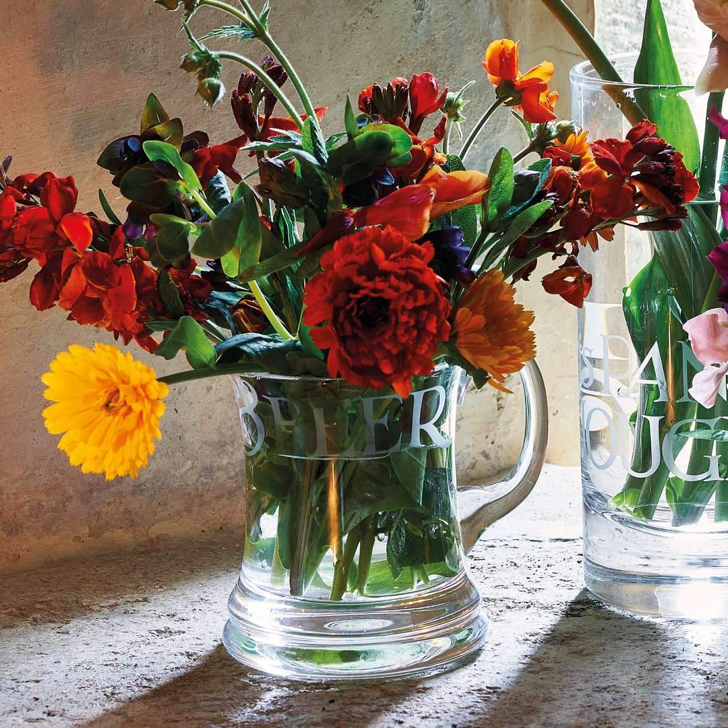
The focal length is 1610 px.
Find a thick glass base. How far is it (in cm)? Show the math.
Pixel: (356, 633)
Endpoints: (223, 638), (484, 629)
Size in pixels = √((484 - 223)² + (638 - 629)²) = 261 px
Physical size ≈ 11.2 cm
Depth = focal length × physical size / size in pixels = 1610 × 11.2 / 261 = 69.1 cm
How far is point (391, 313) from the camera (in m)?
0.578
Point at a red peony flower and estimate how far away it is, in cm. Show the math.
Pixel: (378, 309)
Endpoints: (366, 228), (401, 396)
Size in pixels = √((401 - 366)² + (396 - 228)²) = 172 px
Physical size ≈ 6.2 cm
Depth = focal length × physical size / size in pixels = 1610 × 6.2 / 172 = 58.0 cm
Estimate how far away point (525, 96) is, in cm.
68.4
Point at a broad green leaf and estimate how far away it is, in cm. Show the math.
Pixel: (666, 338)
Endpoints: (645, 518), (656, 255)
Size in pixels = √((656 - 645)² + (518 - 255)²) = 263 px
Physical size ≈ 12.0 cm
Depth = focal length × physical size / size in pixels = 1610 × 12.0 / 263 = 73.5 cm
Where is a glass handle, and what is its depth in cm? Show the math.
Pixel: (520, 474)
Endpoints: (466, 552), (542, 377)
Size in pixels = √((542 - 466)² + (552 - 377)²) = 191 px
Physical size ≈ 8.7 cm
Depth = focal length × physical size / size in pixels = 1610 × 8.7 / 191 = 73.3 cm
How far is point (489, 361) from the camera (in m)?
0.618
